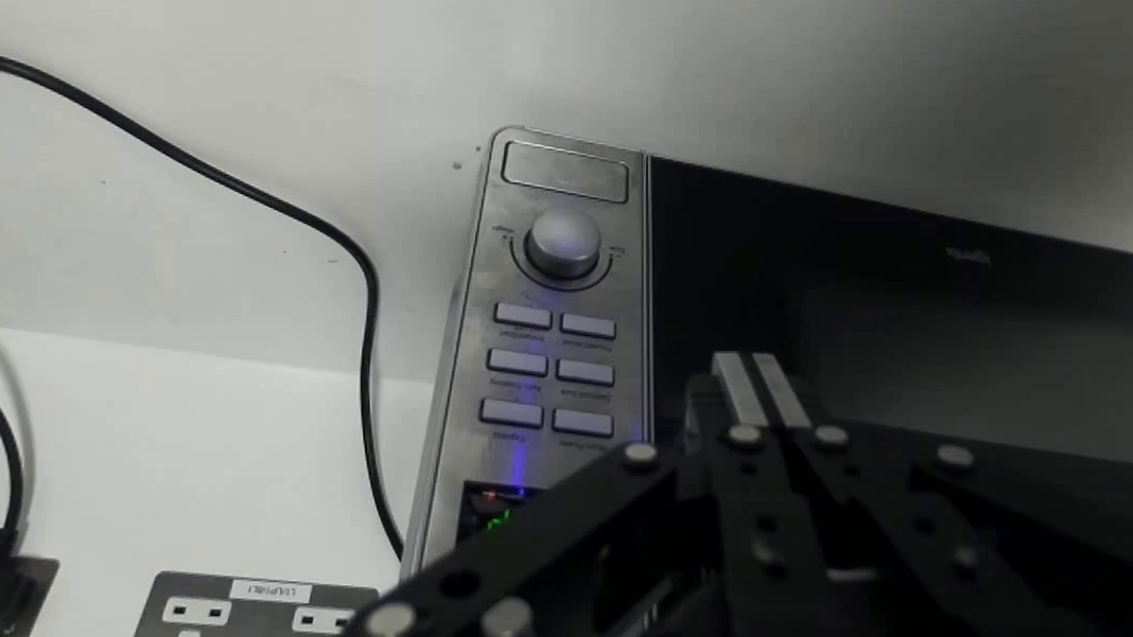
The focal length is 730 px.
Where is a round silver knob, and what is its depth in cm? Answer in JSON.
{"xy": [564, 244], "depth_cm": 30.5}
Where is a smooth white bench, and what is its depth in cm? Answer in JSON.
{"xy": [149, 242], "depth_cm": 45.6}
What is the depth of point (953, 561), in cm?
8.8
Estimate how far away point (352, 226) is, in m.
0.438
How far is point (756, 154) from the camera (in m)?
0.384
